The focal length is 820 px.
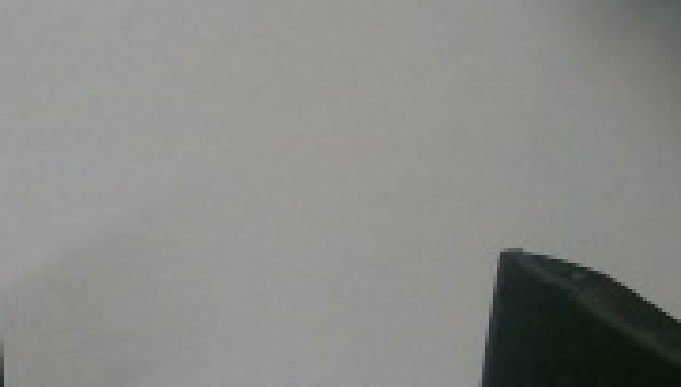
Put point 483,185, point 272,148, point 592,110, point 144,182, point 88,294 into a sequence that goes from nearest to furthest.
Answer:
point 88,294, point 144,182, point 272,148, point 483,185, point 592,110

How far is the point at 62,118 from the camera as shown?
0.588 feet

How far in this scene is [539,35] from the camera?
306 mm

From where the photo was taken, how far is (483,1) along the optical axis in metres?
0.30

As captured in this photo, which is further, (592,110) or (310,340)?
(592,110)

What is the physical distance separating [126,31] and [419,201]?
8.9 centimetres

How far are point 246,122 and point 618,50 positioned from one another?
6.74 inches

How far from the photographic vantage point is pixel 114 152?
0.598 ft

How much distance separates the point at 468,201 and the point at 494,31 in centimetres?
7.7

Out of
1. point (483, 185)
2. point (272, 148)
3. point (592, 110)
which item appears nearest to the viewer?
point (272, 148)

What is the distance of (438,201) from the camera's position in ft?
0.76

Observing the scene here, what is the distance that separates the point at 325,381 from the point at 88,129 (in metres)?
0.08

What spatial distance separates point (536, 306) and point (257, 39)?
0.14m

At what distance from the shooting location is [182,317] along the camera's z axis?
169 millimetres

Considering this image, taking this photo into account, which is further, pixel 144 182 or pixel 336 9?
pixel 336 9

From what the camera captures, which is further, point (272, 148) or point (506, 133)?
point (506, 133)

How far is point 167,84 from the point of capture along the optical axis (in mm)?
202

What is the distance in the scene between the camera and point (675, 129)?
1.049 ft

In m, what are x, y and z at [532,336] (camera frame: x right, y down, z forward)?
(0.022, 0.017, 0.103)

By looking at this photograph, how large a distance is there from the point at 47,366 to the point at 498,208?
0.465 ft

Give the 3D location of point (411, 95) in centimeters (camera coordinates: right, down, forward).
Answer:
(1.9, -2.8, 25.1)

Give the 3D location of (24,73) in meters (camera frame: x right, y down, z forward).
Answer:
(-0.071, -0.028, 0.180)

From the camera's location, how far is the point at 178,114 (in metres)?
0.20
